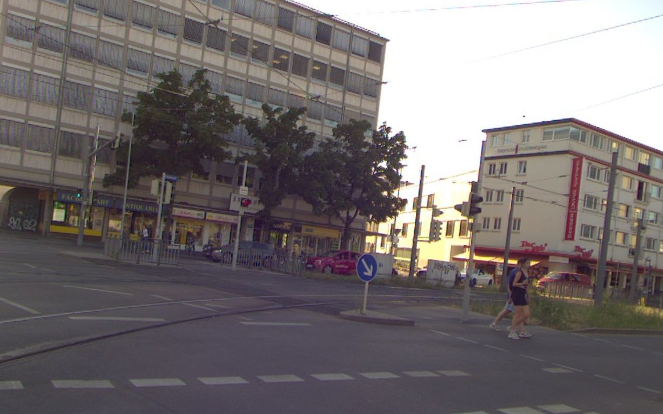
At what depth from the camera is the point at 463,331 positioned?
12.4 metres

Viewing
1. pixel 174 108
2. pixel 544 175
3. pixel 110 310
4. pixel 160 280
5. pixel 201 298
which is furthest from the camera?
pixel 544 175

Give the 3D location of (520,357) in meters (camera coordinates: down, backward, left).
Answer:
(2.55, -9.99, -3.34)

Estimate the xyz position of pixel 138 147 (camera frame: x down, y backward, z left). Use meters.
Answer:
(-3.67, -37.34, 12.52)

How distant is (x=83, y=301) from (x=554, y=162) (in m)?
52.8

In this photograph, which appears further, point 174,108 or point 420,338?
point 174,108

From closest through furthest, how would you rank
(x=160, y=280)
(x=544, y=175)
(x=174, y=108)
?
1. (x=160, y=280)
2. (x=174, y=108)
3. (x=544, y=175)

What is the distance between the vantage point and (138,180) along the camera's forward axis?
3610 cm

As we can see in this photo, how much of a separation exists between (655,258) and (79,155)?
59.1m

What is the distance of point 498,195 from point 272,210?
89.9 feet

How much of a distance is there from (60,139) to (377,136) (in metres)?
22.2

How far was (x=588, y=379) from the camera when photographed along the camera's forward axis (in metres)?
8.69

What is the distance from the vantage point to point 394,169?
43.4 meters

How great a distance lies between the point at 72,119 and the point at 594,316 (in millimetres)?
32658

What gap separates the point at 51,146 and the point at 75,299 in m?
30.0

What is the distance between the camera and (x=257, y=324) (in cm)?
999

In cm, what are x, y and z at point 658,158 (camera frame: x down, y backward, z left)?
(-511, -6409, -3602)

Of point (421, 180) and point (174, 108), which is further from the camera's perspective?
point (174, 108)

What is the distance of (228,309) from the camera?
449 inches

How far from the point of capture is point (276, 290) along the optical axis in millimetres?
17504

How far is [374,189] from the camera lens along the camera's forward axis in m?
41.6

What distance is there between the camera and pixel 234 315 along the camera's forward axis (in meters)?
10.8
